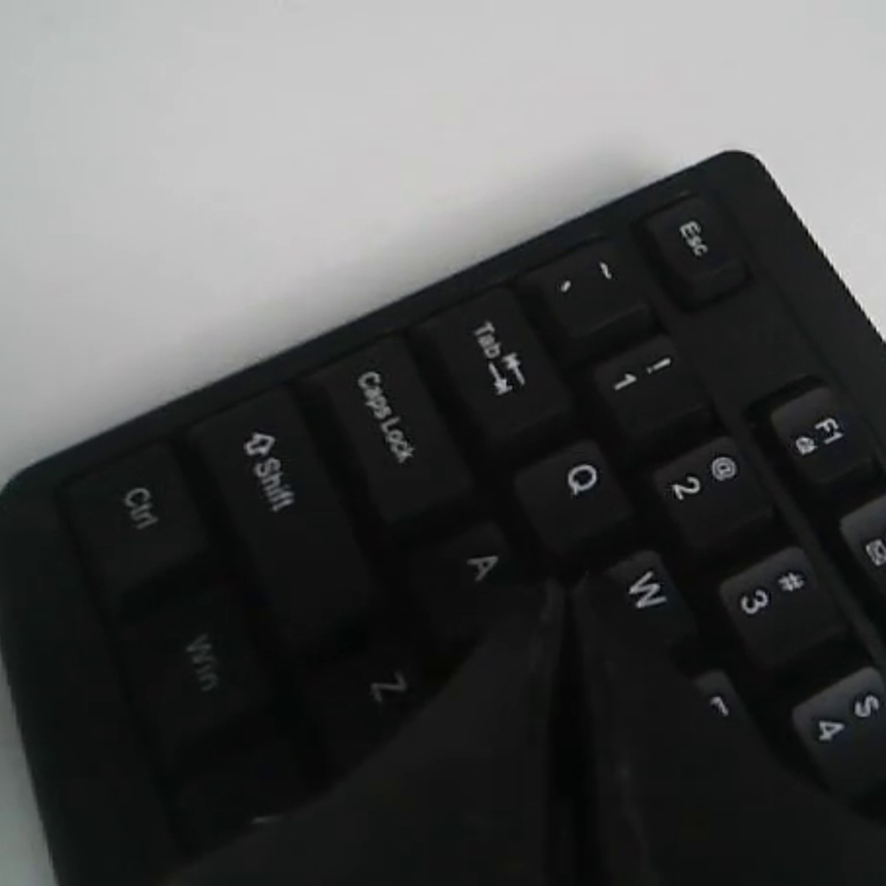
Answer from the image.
Getting the TCP in line with the keyboard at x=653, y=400 takes 1.4 cm to the right and 2.6 cm up.
The distance from the camera to the keyboard is 14.7 cm.
